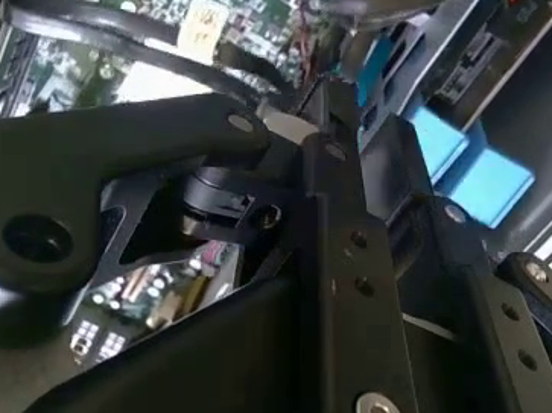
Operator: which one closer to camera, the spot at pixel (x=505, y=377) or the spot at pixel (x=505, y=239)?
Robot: the spot at pixel (x=505, y=377)
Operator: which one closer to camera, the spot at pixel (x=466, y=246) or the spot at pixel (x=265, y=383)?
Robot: the spot at pixel (x=265, y=383)
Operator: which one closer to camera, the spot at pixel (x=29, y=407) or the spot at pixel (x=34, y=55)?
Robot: the spot at pixel (x=29, y=407)
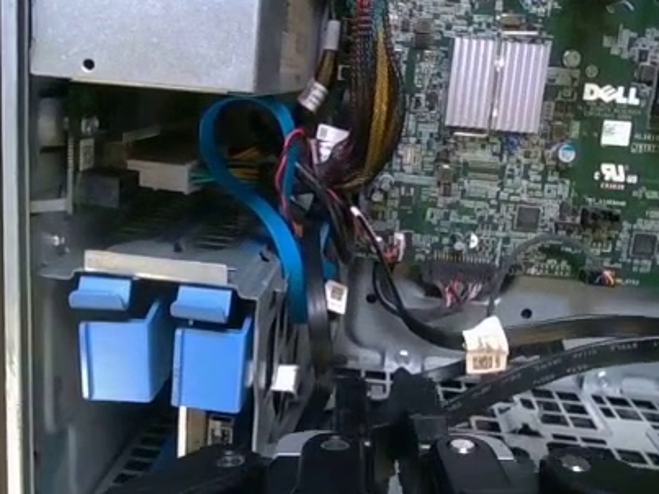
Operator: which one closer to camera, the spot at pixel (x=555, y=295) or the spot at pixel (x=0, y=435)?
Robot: the spot at pixel (x=0, y=435)
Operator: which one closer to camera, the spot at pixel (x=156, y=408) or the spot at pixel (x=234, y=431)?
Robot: the spot at pixel (x=234, y=431)
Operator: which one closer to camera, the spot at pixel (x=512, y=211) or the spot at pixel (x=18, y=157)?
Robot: the spot at pixel (x=18, y=157)
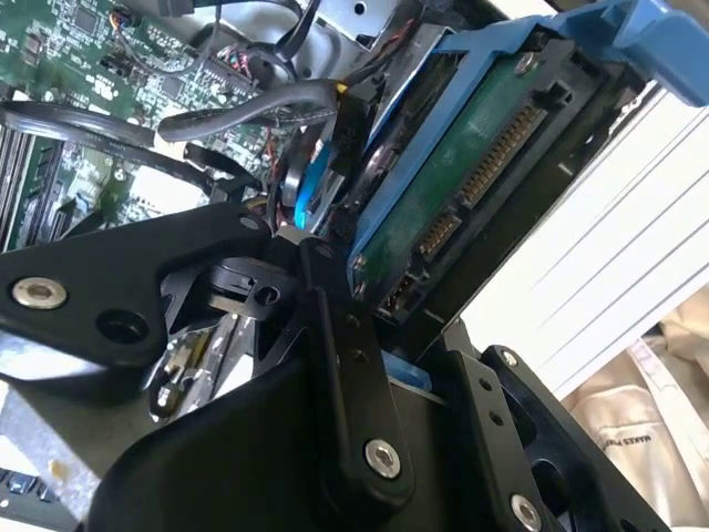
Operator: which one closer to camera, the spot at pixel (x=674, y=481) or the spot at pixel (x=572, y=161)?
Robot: the spot at pixel (x=572, y=161)
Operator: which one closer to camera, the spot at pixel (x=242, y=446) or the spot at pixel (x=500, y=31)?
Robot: the spot at pixel (x=242, y=446)
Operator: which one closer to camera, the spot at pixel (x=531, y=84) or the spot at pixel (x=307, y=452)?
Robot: the spot at pixel (x=307, y=452)
